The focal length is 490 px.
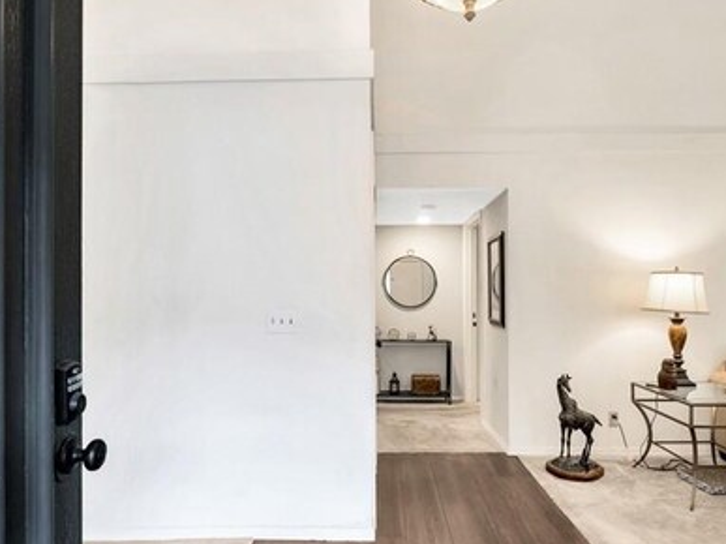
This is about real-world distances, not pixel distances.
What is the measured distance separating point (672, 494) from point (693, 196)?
2.35m

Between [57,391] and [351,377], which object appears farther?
[351,377]

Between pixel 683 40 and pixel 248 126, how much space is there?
365 cm

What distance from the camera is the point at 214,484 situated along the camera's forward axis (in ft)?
8.29

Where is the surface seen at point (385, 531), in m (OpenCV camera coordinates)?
(0.12, 1.41, 2.55)

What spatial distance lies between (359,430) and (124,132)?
198cm

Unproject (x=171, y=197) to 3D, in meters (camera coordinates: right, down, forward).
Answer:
(-0.99, -0.38, 2.64)

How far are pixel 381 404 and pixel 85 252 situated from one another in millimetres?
3962

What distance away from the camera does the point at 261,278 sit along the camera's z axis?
260 centimetres

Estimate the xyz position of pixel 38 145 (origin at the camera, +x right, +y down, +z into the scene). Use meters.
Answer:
(-0.44, -0.17, 0.70)

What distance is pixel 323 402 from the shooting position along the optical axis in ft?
8.32

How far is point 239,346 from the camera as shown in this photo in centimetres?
258

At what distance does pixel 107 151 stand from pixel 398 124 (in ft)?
7.44

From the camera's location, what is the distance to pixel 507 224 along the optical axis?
4.07m

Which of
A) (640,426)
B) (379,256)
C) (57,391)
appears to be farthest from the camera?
(379,256)

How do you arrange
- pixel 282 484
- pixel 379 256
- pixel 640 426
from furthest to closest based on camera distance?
pixel 379 256, pixel 640 426, pixel 282 484

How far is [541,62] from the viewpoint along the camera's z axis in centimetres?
407

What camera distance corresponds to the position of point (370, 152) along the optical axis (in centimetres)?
260

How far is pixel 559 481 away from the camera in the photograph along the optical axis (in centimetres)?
329

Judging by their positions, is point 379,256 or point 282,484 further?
point 379,256

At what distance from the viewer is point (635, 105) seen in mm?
4044

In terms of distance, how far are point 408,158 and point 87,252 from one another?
2.50 meters

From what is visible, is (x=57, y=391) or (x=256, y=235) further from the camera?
(x=256, y=235)
